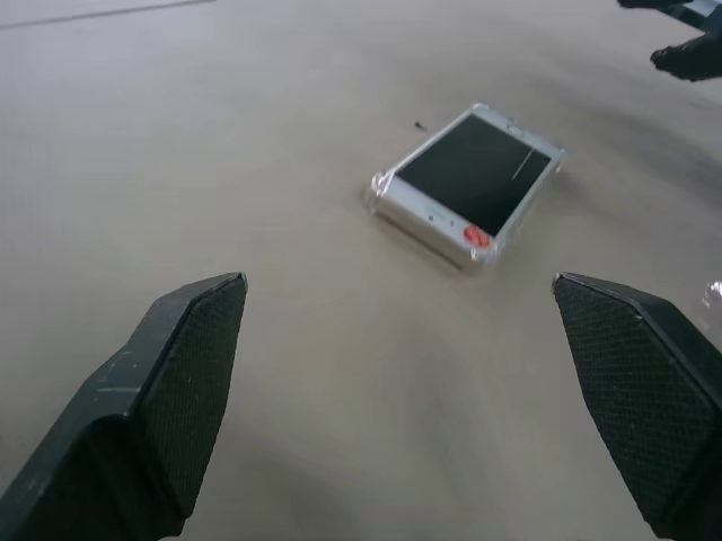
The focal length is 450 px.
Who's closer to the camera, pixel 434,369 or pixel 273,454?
Between pixel 273,454 and pixel 434,369, the nearer to the camera turns out to be pixel 273,454.
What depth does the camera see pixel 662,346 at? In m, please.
The camera's distance to pixel 662,346 comes out to 0.07 m.
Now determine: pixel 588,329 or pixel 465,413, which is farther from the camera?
Comparing pixel 465,413 and pixel 588,329, the more distant object is pixel 465,413.
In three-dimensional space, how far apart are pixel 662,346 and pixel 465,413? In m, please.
The straight-line distance between pixel 662,346 and pixel 465,413 is 0.07 m.
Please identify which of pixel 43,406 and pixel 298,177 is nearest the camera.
Of pixel 43,406 and pixel 298,177, the camera is closer to pixel 43,406.
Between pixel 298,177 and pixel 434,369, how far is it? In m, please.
Taking depth into account, pixel 434,369 and pixel 298,177 are 0.10 m apart.
